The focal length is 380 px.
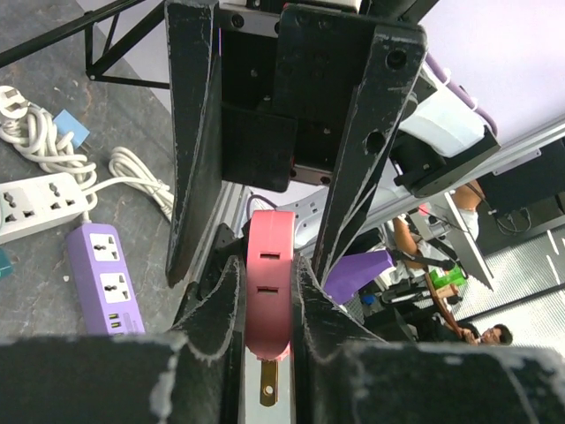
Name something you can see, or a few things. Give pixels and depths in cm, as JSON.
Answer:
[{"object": "pink plug", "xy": [269, 256], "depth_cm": 12.3}]

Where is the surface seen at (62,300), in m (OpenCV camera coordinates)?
(-0.233, 0.094, 0.396)

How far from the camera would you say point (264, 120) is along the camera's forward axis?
16.7 cm

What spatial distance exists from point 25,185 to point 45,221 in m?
0.042

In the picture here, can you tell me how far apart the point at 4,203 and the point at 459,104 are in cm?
45.6

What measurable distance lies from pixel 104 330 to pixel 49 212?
0.136 meters

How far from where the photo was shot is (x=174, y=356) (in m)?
0.032

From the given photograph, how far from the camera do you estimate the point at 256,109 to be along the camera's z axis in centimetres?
16.7

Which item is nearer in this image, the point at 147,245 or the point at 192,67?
the point at 192,67

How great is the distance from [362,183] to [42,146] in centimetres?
41.4

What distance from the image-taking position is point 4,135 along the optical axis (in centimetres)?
41.3

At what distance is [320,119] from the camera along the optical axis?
168 millimetres

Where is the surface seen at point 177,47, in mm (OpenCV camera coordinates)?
(-44, -68, 157)

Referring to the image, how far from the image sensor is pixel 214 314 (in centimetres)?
8.6

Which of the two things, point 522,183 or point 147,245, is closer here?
point 147,245

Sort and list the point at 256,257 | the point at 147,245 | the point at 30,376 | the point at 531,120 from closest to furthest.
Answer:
the point at 30,376 → the point at 256,257 → the point at 147,245 → the point at 531,120

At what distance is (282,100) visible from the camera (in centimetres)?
16.4

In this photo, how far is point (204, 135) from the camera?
6.40 inches
